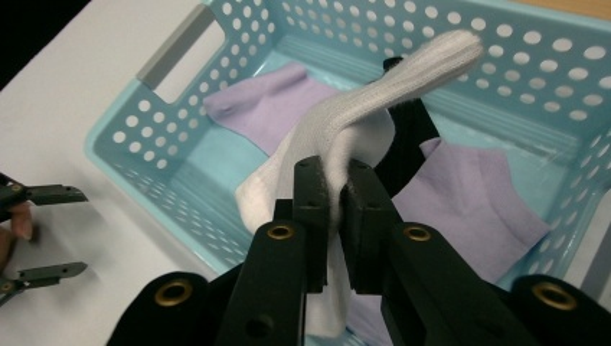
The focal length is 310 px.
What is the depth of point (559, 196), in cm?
19.8
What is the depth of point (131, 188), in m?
0.19
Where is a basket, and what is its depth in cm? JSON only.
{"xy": [526, 105], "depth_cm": 21.4}
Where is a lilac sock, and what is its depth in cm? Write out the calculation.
Pixel: (260, 107)
Edge pixels: (233, 130), (301, 66)
Apparent span = sqrt((301 - 233)^2 + (130 - 66)^2) = 93 px
Physical span ≈ 8.6 cm
Distance from the camera = focal length * physical span / apparent span = 310 * 8.6 / 93 = 28.7 cm
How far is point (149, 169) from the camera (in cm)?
26.3
